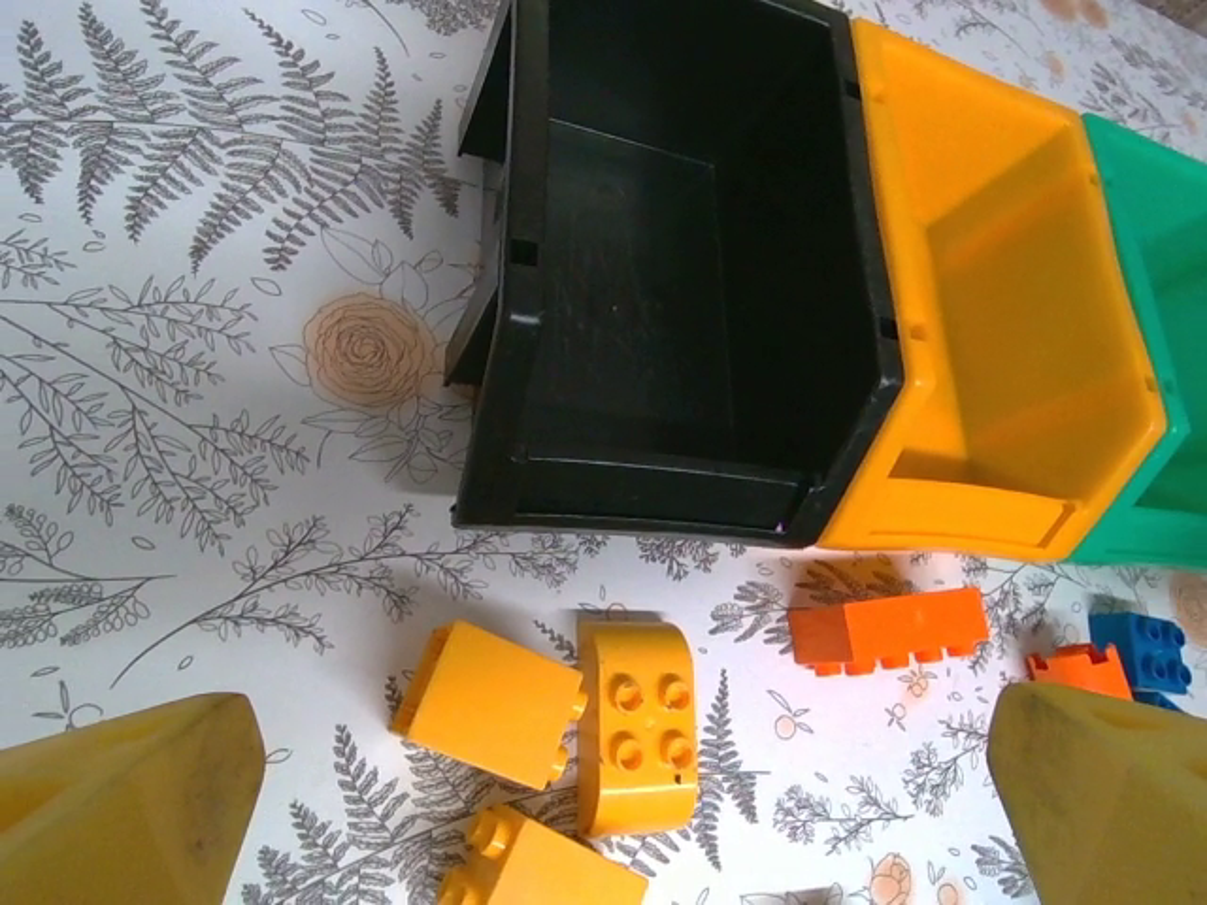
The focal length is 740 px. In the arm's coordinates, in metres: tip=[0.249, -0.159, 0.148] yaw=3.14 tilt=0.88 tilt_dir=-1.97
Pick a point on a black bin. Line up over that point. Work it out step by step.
Black bin: at (679, 247)
Where the gripper would land: (448, 720)
Error right in the picture ≈ 0.086 m
Error up in the picture ≈ 0.176 m
Picture right, in the arm's axes = (cos(yaw), sin(yaw)) = (cos(3.14), sin(3.14)) = (-1.000, 0.002)
Picture up, in the arm's axes = (-sin(yaw), cos(yaw)) = (-0.002, -1.000)
Move = error right × picture right + error up × picture up = 0.086 × (-1.000, 0.002) + 0.176 × (-0.002, -1.000) = (-0.086, -0.176) m
Goal = tip + move = (0.249, -0.159) + (-0.086, -0.176) = (0.163, -0.335) m
Distance to move = √((-0.086)² + (-0.176)²) = 0.196 m
Lined up already (within 0.02 m)? 0.196 ≥ 0.02, so no
